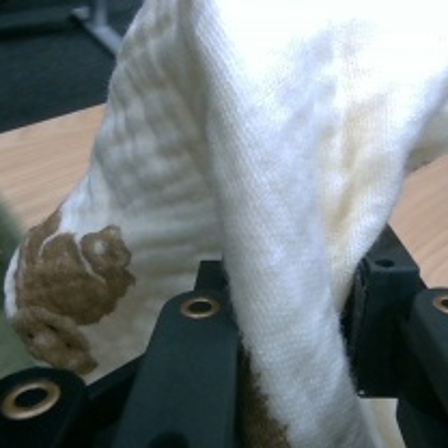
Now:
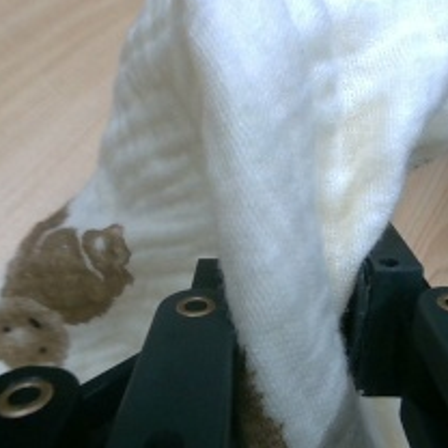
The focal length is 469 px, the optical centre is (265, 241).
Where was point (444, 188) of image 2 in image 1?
out of view
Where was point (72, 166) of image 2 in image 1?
hidden
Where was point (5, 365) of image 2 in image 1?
hidden
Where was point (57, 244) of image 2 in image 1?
moved
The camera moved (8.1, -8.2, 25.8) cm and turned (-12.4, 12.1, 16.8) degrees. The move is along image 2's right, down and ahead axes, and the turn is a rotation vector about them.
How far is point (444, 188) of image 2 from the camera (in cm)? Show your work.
Match in image 1: out of view, so can't triangulate
Depth ≈ 24.6 cm
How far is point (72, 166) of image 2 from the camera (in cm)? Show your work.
Match in image 1: hidden, so can't triangulate
Depth ≈ 20.4 cm
